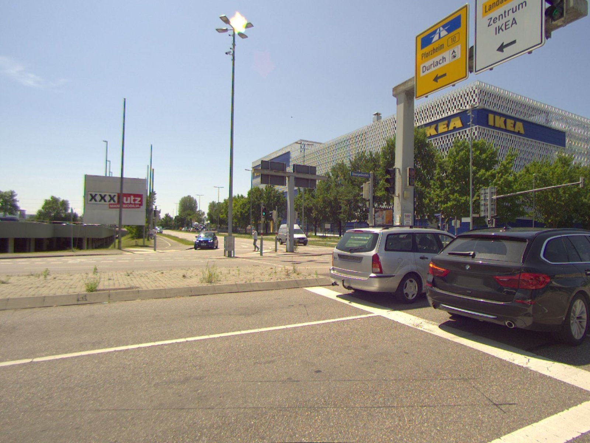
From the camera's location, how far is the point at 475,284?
14.5 feet

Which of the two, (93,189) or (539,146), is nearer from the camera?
(93,189)

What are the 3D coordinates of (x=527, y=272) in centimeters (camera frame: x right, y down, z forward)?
(275, 58, 413)

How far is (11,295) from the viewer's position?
21.4 ft

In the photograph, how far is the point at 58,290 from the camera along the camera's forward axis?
692 cm

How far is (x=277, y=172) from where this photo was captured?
91.8ft

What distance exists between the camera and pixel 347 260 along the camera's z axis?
22.3 feet

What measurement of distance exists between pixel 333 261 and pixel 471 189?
158 feet

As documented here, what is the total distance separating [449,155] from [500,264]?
169 feet

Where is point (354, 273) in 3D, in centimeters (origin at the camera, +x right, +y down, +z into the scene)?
(111, 94, 672)

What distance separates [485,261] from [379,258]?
247cm

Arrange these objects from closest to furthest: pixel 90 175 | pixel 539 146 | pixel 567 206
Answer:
pixel 90 175 → pixel 567 206 → pixel 539 146

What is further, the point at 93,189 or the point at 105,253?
the point at 93,189

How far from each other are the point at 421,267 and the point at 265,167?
23.2 metres

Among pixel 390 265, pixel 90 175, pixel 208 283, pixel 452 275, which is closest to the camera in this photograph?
pixel 452 275

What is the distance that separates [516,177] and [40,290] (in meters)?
53.8

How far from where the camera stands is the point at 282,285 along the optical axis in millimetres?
8658

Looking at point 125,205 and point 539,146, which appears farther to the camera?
point 539,146

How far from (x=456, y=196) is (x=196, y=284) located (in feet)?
158

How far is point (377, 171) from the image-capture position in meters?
66.5

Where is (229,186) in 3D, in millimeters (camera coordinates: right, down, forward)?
(-4169, -2147, 23470)

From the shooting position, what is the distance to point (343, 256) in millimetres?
6970

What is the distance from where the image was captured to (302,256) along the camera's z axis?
20.7m
